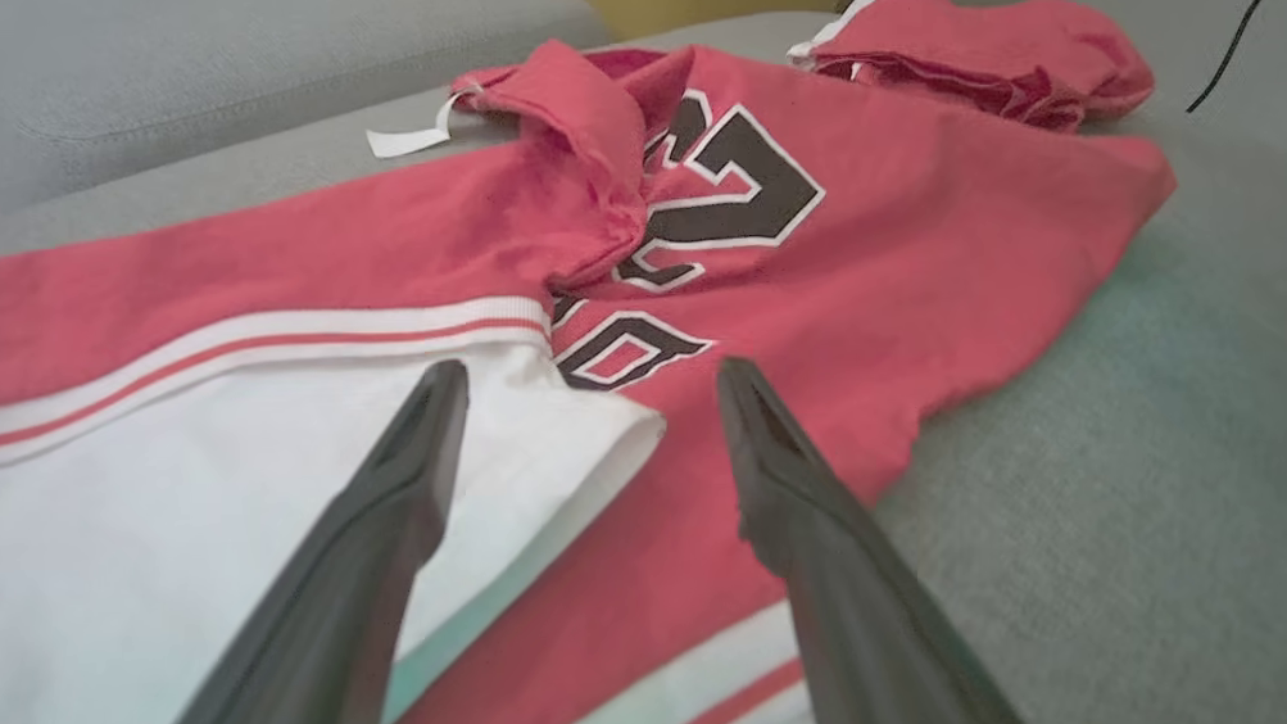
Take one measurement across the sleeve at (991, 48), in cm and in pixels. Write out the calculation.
Physical span: about 17.4 cm
Edges: (844, 12), (1153, 88)
Span in the image = sqrt((1153 - 844)^2 + (88 - 12)^2) = 318 px
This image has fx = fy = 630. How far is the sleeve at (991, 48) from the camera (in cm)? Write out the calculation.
Depth = focal length * physical span / span in the image = 630 * 17.4 / 318 = 34.5 cm
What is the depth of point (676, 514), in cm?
14.1
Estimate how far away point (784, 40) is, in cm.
45.9
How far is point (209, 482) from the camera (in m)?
0.131
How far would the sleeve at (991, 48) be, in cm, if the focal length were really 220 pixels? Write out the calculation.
Depth = focal length * physical span / span in the image = 220 * 17.4 / 318 = 12.0 cm
